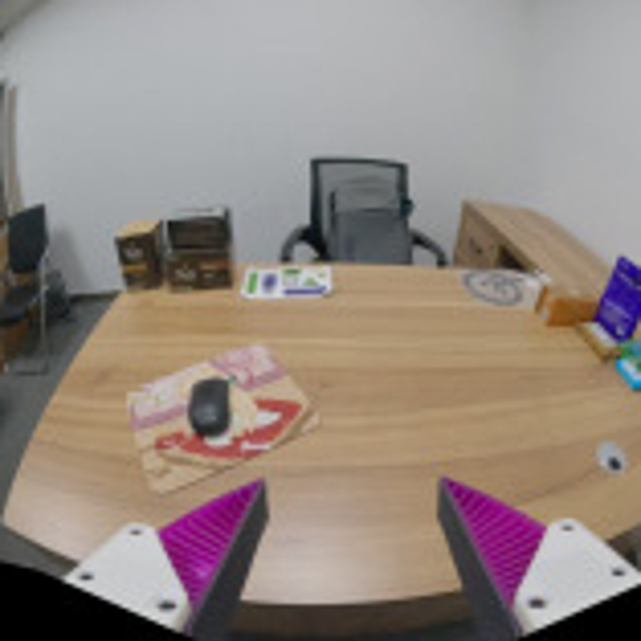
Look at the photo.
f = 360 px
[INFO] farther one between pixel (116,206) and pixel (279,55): Pixel (116,206).
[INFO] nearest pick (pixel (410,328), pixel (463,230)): Pixel (410,328).
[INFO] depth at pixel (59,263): 199 centimeters.
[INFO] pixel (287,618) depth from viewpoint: 41 centimeters.
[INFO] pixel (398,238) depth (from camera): 138 centimeters.
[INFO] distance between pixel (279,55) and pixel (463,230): 129 centimeters.
